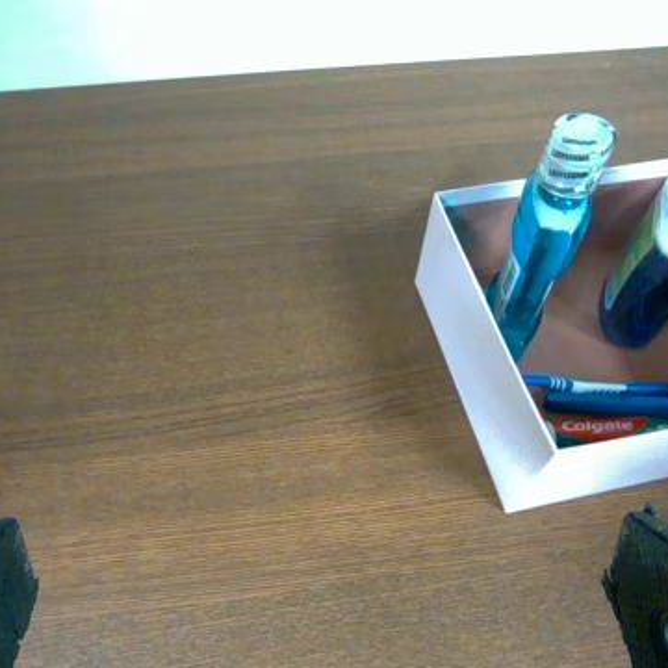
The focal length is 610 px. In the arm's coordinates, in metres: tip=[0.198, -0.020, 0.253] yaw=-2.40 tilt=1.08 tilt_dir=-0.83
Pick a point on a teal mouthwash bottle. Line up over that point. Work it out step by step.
Teal mouthwash bottle: pixel (553, 214)
Where the gripper would land: below the image
Offset right in the image ≈ 0.124 m
Offset up in the image ≈ 0.218 m
Image right, in the arm's axes = (cos(yaw), sin(yaw)) = (cos(-2.40), sin(-2.40)) = (-0.737, -0.675)
Image up, in the arm's axes = (-sin(yaw), cos(yaw)) = (0.675, -0.737)
Move = offset right * image right + offset up * image up = 0.124 * (-0.737, -0.675) + 0.218 * (0.675, -0.737) = (0.056, -0.244) m
Goal = tip + move = (0.198, -0.020) + (0.056, -0.244) = (0.254, -0.264) m
Distance to move = sqrt(0.056^2 + (-0.244)^2) = 0.250 m
Lined up before the move (within 0.02 m)? 0.250 >= 0.02, so no
